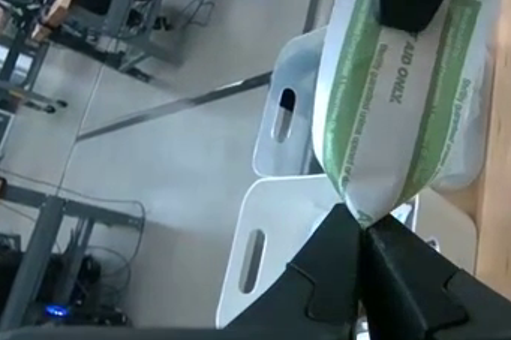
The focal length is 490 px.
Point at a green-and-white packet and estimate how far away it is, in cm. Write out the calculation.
Location: (399, 78)
Edges: (320, 75), (467, 118)
Apparent size = sqrt((467 - 320)^2 + (118 - 75)^2) = 153 px
Actual size ≈ 3.2 cm
Depth = focal length * actual size / apparent size = 490 * 3.2 / 153 = 10.2 cm
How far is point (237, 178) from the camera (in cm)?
231.8
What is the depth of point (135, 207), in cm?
313.1
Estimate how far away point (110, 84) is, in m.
4.546
